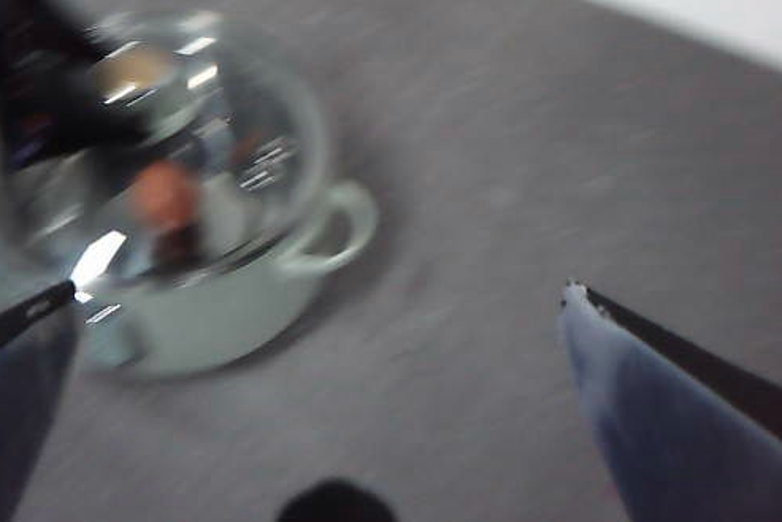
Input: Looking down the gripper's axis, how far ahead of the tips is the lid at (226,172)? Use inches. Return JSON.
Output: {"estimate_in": 16.1}
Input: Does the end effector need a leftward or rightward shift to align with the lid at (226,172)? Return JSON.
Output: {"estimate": "left"}
